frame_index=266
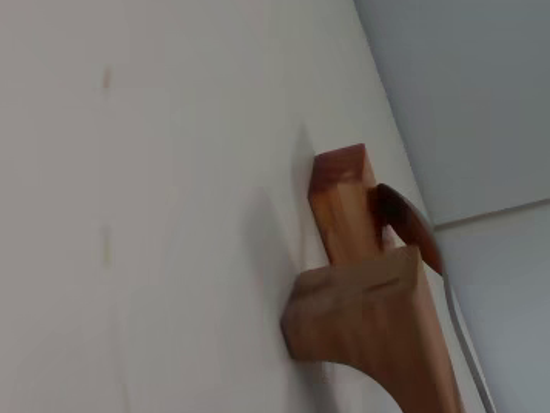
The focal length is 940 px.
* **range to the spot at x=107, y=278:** 13 cm
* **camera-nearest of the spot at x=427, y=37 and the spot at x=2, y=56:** the spot at x=2, y=56
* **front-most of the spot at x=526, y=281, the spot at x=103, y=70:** the spot at x=103, y=70
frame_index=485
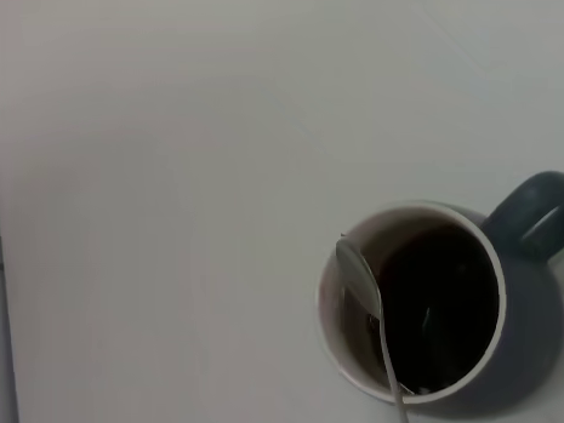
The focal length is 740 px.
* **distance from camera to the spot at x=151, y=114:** 50 cm
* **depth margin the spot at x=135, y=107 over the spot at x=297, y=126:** 8 cm
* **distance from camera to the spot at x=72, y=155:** 54 cm
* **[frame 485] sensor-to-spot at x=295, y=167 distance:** 43 cm
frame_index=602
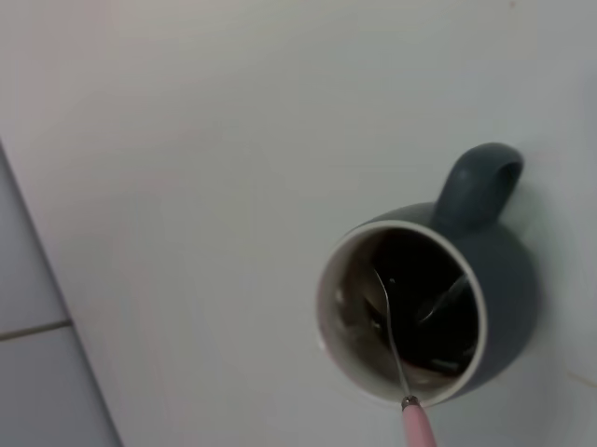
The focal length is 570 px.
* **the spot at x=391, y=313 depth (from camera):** 30 cm
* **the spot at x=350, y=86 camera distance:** 34 cm
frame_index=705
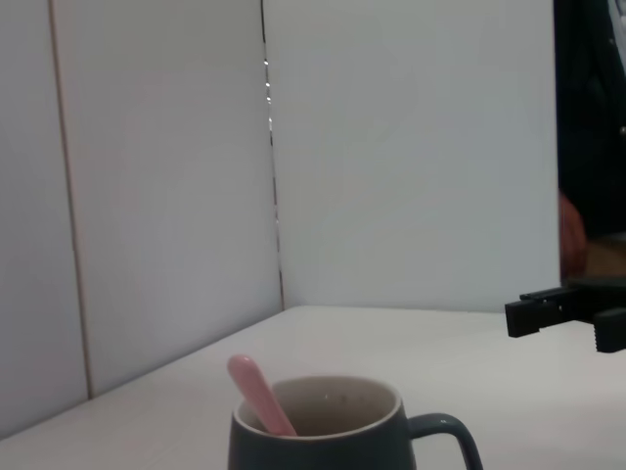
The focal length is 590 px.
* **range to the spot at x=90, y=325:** 57 cm
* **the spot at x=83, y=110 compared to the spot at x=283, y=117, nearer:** the spot at x=83, y=110
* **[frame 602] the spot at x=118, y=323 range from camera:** 47 cm
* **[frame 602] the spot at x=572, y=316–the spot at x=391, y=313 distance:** 9 cm
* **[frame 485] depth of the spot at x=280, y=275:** 42 cm
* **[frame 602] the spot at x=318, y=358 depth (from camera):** 36 cm
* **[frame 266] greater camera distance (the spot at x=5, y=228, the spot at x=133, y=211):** the spot at x=133, y=211
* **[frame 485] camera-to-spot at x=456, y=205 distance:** 38 cm
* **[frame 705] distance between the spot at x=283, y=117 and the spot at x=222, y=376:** 41 cm
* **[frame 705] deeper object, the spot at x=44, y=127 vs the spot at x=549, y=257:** the spot at x=549, y=257
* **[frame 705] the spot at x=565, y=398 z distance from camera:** 48 cm
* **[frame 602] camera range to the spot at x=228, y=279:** 40 cm
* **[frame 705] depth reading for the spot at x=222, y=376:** 62 cm
